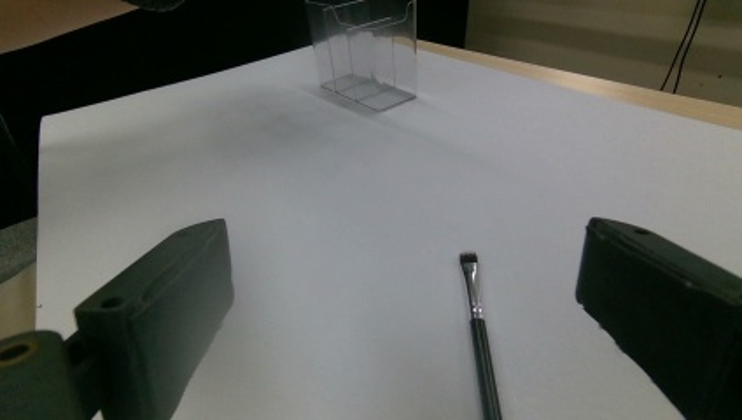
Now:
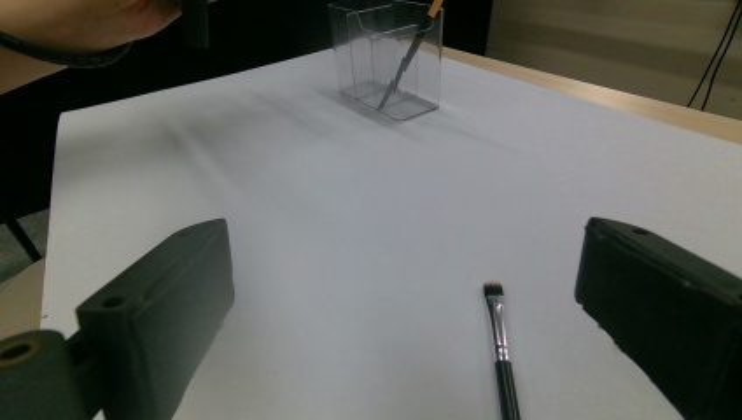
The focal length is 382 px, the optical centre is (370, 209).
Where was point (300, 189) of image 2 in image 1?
[285, 180]
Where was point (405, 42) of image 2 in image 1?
[381, 37]
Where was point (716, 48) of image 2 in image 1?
[683, 35]
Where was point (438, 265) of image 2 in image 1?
[418, 241]
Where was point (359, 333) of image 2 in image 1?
[346, 306]
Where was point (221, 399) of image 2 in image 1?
[218, 372]
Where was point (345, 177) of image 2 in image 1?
[328, 166]
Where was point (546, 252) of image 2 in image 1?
[519, 225]
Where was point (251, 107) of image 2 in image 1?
[234, 105]
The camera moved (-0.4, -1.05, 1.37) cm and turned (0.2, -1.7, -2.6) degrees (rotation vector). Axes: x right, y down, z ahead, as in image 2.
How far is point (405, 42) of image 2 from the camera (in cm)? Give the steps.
Same point in image 1: (381, 37)
Lens distortion: small
Without the rotation = (381, 37) rotated by (-0.2, 1.7, 2.6) degrees = (400, 39)
Disparity in x = 400 - 405 = -5 px, too small to triangulate
Estimated depth ≈ 35.7 cm
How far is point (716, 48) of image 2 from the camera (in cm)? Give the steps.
Same point in image 1: (683, 35)
Lens distortion: small
Without the rotation = (683, 35) rotated by (-0.2, 1.7, 2.6) degrees = (710, 47)
Disparity in x = 710 - 716 = -6 px, too small to triangulate
Estimated depth ≈ 105.6 cm
